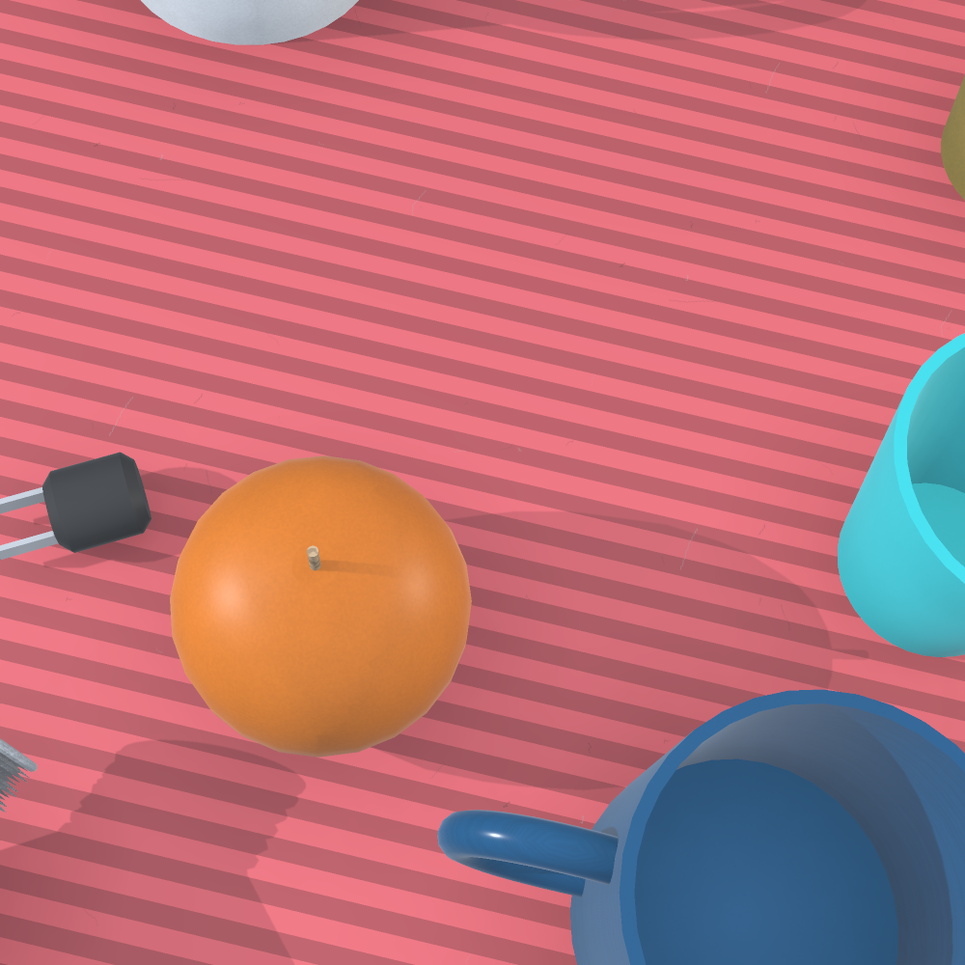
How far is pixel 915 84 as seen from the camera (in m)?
0.435

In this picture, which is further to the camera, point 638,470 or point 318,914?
point 638,470

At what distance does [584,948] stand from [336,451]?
14.9 cm

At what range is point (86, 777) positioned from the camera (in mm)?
342

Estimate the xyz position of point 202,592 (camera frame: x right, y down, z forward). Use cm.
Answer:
(-6.3, 2.5, 30.2)

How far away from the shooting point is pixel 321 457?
324 mm

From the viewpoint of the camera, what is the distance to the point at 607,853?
0.277 metres

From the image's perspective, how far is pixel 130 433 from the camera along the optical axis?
0.376 meters

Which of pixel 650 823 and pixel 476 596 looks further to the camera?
pixel 476 596

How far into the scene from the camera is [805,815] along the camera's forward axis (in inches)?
13.64

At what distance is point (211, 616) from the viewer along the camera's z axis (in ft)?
0.982

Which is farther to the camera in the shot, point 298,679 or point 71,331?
point 71,331

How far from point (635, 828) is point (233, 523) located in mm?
112

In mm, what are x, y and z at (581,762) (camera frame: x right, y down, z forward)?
(26, 73, 352)

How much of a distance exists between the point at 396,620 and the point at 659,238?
169mm

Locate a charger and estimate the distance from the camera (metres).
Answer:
(85, 506), 0.348 metres

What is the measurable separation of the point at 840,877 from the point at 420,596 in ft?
0.442

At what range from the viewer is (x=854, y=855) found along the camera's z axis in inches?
13.53
